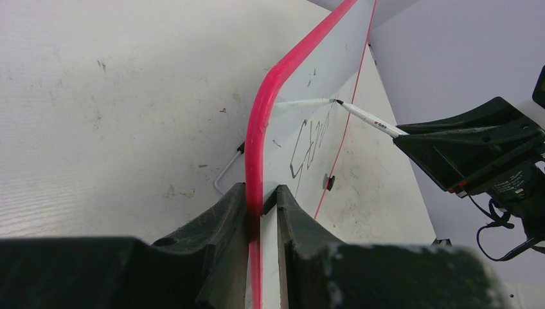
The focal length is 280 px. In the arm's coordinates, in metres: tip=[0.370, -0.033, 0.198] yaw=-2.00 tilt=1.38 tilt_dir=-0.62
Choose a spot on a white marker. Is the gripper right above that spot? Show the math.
White marker: pixel (387, 127)
Where the gripper would land: (137, 230)
Error right in the image ≈ 0.163 m
Error up in the image ≈ 0.102 m
Image right, in the arm's axes = (cos(yaw), sin(yaw)) = (cos(-2.00), sin(-2.00)) = (-0.416, -0.909)
Image up, in the arm's axes = (-sin(yaw), cos(yaw)) = (0.909, -0.416)
Move = error right · image right + error up · image up = 0.163 · (-0.416, -0.909) + 0.102 · (0.909, -0.416) = (0.025, -0.191) m
New position = tip + move = (0.370, -0.033) + (0.025, -0.191) = (0.395, -0.224) m
Distance to move = √(0.025² + (-0.191)²) = 0.193 m
Lined up (within 0.02 m)? 0.193 ≥ 0.02, so no
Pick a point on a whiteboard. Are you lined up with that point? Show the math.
Whiteboard: pixel (295, 135)
Where the gripper would land: (137, 230)
Error right in the image ≈ 0.009 m
Error up in the image ≈ 0.031 m
Image right, in the arm's axes = (cos(yaw), sin(yaw)) = (cos(-2.00), sin(-2.00)) = (-0.416, -0.909)
Image up, in the arm's axes = (-sin(yaw), cos(yaw)) = (0.909, -0.416)
Move = error right · image right + error up · image up = 0.009 · (-0.416, -0.909) + 0.031 · (0.909, -0.416) = (0.024, -0.021) m
New position = tip + move = (0.370, -0.033) + (0.024, -0.021) = (0.394, -0.054) m
Distance to move = √(0.024² + (-0.021)²) = 0.032 m
Lined up (within 0.02 m)? 0.032 ≥ 0.02, so no
